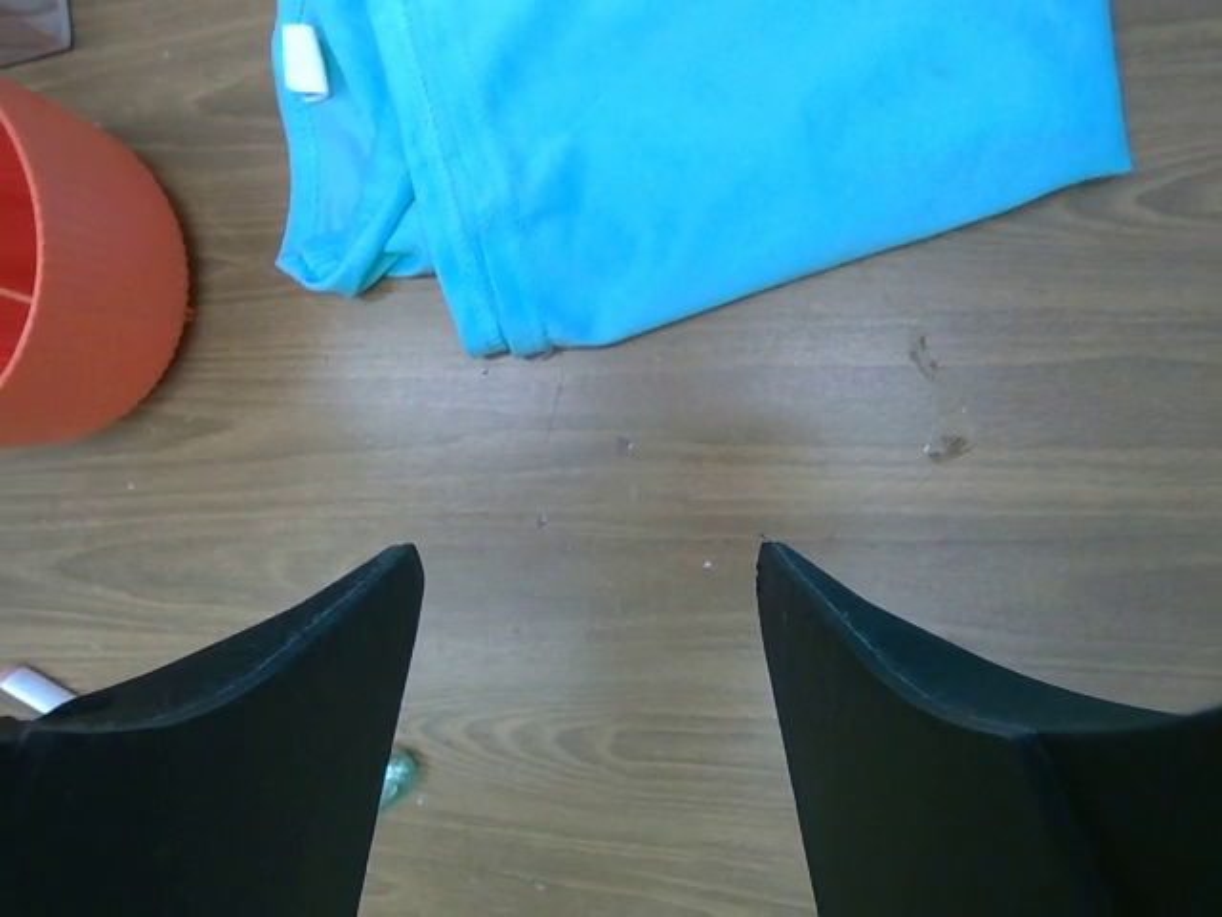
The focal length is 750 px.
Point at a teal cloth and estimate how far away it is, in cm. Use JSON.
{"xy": [604, 170], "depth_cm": 28.8}
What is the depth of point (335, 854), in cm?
10.2
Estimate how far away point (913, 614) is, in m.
0.29
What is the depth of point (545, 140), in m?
0.29
